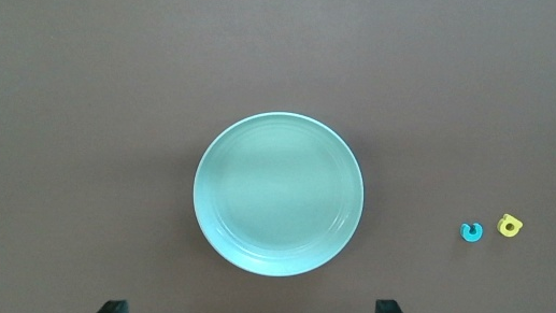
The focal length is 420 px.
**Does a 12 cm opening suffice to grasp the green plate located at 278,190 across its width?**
No

